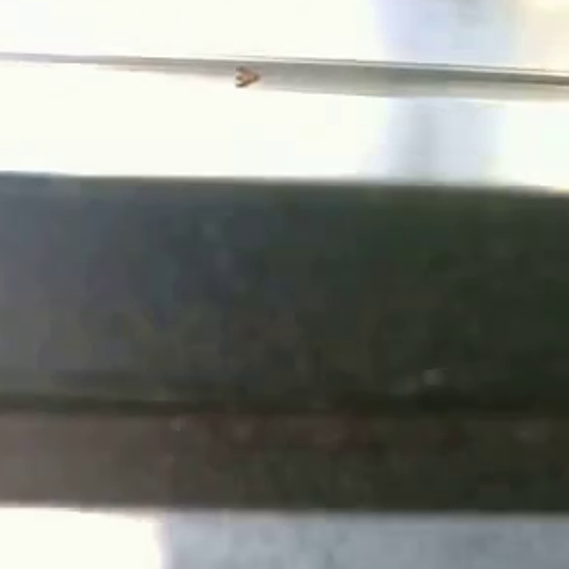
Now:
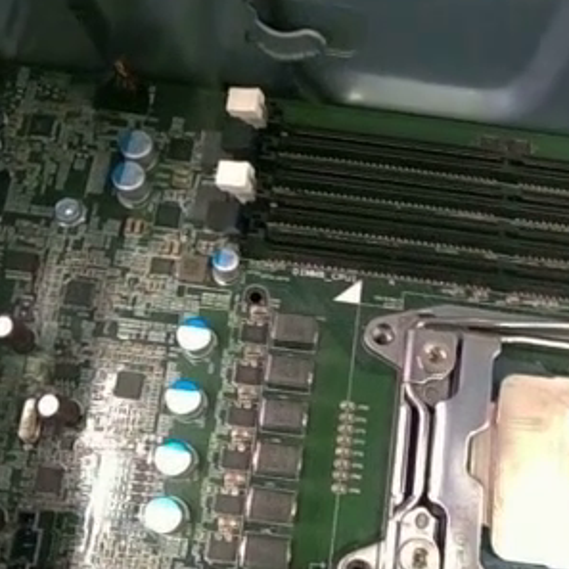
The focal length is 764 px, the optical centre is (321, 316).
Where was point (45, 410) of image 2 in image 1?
out of view
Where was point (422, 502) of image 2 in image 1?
out of view
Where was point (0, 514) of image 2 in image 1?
out of view
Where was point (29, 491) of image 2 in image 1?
out of view
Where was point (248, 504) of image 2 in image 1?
out of view
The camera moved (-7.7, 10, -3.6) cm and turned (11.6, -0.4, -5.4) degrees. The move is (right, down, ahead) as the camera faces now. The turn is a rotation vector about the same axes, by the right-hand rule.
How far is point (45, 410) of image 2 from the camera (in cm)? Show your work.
Same point in image 1: out of view, so can't triangulate
Depth by eye: about 16.7 cm
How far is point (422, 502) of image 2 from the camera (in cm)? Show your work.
Same point in image 1: out of view, so can't triangulate
Depth by eye: about 17.4 cm
